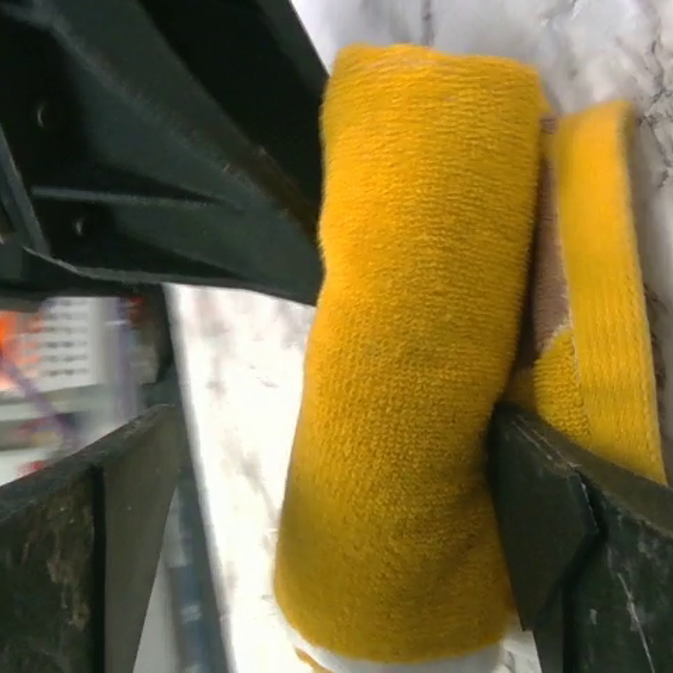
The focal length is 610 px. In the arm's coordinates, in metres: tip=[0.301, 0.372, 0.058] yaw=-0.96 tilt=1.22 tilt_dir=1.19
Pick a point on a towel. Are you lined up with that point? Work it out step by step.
Towel: pixel (459, 168)
Going straight down, the gripper lands at: (465, 406)
Offset right in the image ≈ 0.041 m
Offset up in the image ≈ 0.050 m
Image right, in the arm's axes = (cos(yaw), sin(yaw)) = (cos(-0.96), sin(-0.96)) = (0.574, -0.819)
Image up, in the arm's axes = (-sin(yaw), cos(yaw)) = (0.819, 0.574)
Move = offset right · image right + offset up · image up = 0.041 · (0.574, -0.819) + 0.050 · (0.819, 0.574) = (0.064, -0.005) m
Target = tip + move = (0.301, 0.372) + (0.064, -0.005) = (0.365, 0.367) m
Distance to move = √(0.064² + (-0.005)²) = 0.064 m
Lined up (within 0.02 m)? 0.064 ≥ 0.02, so no
